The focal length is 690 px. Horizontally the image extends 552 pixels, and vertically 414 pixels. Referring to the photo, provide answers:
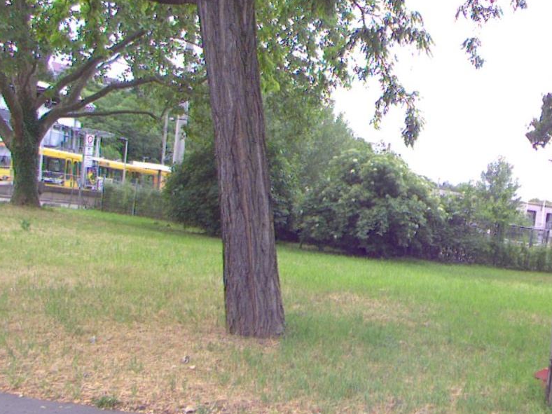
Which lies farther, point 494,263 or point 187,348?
point 494,263

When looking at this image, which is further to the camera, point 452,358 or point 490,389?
point 452,358

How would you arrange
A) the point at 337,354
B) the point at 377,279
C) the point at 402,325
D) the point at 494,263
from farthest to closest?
the point at 494,263
the point at 377,279
the point at 402,325
the point at 337,354

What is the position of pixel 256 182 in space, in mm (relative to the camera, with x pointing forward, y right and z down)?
(7172, -177, -233)

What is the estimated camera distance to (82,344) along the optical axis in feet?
21.9

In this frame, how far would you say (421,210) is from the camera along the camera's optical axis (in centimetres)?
2327

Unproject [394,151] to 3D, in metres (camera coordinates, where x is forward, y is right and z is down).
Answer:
(24.13, 4.13, -1.89)

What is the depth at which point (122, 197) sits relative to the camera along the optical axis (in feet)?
124

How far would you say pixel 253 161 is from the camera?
23.4ft

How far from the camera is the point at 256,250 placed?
7.21 m

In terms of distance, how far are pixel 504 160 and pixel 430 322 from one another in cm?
6367

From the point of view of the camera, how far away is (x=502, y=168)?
6805 cm

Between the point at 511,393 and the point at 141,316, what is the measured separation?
413cm

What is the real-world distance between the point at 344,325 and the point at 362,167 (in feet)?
55.3

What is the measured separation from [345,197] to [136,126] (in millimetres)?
12681

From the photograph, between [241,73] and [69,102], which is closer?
[241,73]

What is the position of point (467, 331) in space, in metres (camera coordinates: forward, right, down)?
(9.15, 2.61, 1.64)

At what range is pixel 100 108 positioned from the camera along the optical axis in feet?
91.1

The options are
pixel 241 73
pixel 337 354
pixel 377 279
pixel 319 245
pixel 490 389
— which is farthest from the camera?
pixel 319 245

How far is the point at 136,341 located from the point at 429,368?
277 centimetres

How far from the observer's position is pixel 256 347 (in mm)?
6910

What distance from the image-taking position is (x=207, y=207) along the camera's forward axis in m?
27.1

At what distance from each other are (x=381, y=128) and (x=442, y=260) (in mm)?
16725
